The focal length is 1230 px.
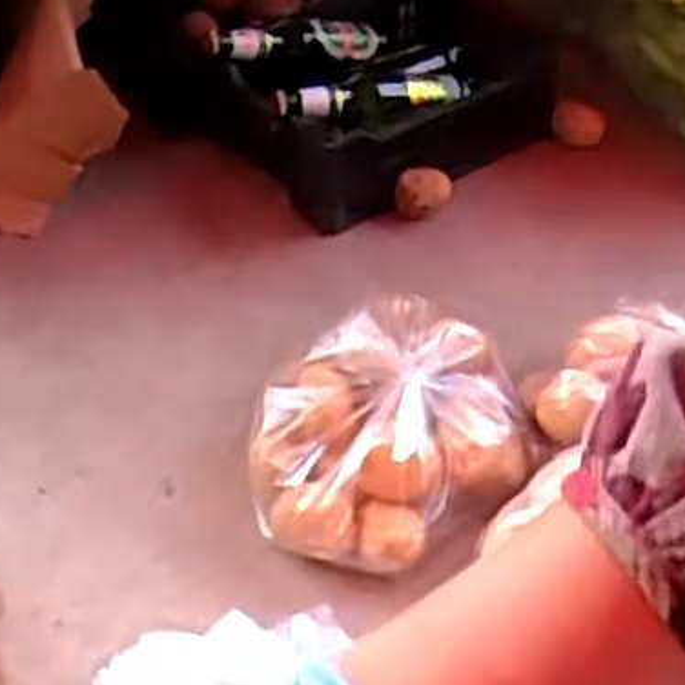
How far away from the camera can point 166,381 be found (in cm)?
112.3

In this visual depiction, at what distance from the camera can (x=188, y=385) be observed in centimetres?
112.4

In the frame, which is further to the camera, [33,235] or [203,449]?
[33,235]

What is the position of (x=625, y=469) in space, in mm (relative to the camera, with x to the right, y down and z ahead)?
(83, 37, 361)

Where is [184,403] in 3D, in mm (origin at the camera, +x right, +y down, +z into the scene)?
(-139, 53, 1114)

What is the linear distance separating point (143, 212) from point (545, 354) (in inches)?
16.95

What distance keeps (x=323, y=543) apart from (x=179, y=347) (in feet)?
0.82

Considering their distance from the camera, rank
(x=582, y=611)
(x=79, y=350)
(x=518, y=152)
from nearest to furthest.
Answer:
(x=582, y=611) < (x=79, y=350) < (x=518, y=152)

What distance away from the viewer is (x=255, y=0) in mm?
1349

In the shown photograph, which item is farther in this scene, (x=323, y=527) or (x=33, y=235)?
(x=33, y=235)

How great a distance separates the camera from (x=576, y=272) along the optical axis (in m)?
1.24

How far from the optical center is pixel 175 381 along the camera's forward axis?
1.12 meters

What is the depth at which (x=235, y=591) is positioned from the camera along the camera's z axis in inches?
38.72

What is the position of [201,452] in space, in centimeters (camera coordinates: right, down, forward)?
(-12.0, 9.4, 108.5)

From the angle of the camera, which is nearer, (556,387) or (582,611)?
(582,611)

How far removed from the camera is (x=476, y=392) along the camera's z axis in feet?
3.37

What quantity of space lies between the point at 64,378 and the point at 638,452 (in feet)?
2.77

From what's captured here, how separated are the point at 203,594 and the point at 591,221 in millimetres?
559

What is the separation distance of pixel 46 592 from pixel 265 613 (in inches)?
6.66

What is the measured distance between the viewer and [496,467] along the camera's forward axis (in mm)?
1003

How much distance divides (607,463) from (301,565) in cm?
65.0

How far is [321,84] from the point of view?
1181 millimetres

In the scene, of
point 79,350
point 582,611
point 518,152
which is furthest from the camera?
point 518,152
